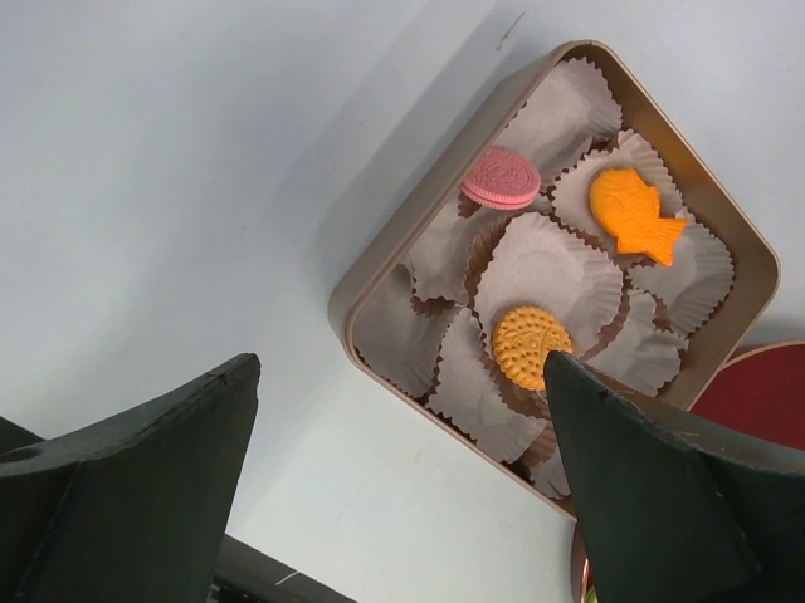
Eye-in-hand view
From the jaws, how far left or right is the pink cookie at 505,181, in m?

It's 0.051 metres right.

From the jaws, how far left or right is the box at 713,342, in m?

It's 0.179 metres right.

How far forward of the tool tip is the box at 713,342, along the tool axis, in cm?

8.0 centimetres ahead.

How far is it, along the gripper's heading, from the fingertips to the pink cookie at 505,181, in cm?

Approx. 12.0 centimetres.

